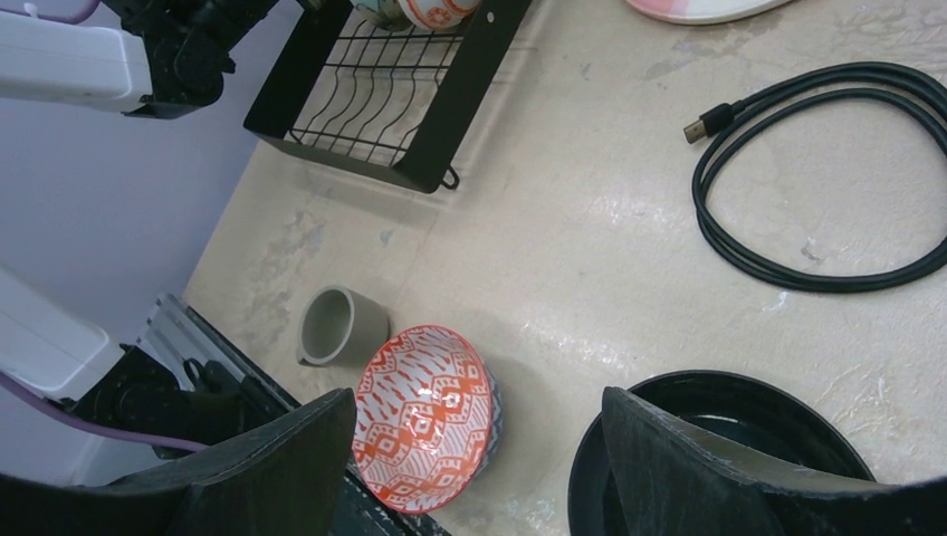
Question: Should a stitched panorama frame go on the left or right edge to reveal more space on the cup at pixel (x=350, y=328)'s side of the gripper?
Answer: left

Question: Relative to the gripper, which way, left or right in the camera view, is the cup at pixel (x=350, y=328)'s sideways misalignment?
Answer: left

